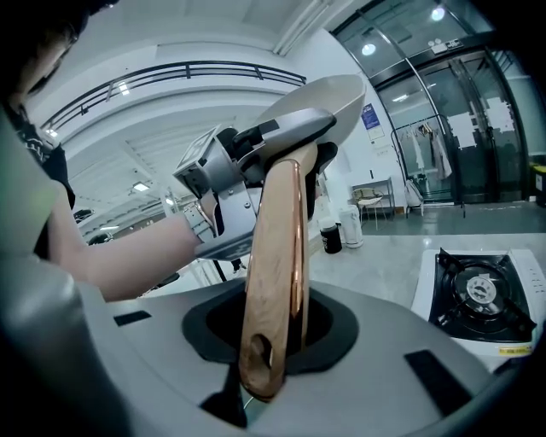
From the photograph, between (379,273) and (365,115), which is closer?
(379,273)

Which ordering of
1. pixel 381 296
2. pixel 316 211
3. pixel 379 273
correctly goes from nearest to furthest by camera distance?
pixel 381 296
pixel 379 273
pixel 316 211

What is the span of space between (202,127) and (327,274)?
2.68m

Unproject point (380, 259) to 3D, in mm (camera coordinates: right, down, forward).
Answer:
(376, 158, 370)

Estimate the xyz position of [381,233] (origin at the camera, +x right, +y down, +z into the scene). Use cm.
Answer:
(164.6, 28.9, 162.9)

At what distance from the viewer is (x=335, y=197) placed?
8.455 feet

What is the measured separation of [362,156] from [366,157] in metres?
0.09

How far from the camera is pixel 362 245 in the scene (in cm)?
50.5

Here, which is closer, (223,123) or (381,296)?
(381,296)

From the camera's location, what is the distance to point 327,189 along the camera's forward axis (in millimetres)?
2681

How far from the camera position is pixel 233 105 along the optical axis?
1325 millimetres

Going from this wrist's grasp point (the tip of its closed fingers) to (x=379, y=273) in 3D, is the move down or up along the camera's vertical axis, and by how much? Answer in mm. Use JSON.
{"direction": "down", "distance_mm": 129}

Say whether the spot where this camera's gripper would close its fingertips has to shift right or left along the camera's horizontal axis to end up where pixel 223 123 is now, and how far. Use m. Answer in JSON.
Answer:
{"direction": "left", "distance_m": 0.897}

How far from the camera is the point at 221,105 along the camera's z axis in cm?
125.3

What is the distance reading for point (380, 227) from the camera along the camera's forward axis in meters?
1.79

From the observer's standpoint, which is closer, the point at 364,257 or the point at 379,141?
the point at 364,257

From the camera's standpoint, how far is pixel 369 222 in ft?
6.90

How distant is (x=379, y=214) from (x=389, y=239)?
235.2 centimetres

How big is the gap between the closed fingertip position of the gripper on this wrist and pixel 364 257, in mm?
490

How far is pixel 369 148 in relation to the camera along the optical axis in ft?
6.39

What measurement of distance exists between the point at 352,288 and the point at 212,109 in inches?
80.84

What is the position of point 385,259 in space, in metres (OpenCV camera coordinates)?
(0.384, 0.156, 0.351)

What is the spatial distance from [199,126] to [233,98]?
0.90 meters

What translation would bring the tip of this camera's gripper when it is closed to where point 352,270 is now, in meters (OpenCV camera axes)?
(0.282, 0.144, 0.283)

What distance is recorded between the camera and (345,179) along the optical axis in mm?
2362

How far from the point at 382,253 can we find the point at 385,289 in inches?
7.27

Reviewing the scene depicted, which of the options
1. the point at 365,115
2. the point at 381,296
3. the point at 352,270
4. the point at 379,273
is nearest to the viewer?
the point at 381,296
